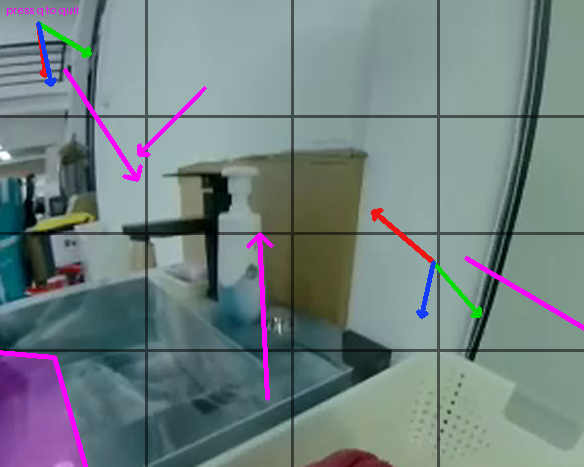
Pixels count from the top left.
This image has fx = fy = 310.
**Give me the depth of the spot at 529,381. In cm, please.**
34.9

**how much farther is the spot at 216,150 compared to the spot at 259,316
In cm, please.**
33.5

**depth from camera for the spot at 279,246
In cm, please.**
47.4

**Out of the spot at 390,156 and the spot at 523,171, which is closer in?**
spot at 390,156

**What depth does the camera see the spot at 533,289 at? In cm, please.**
36.4

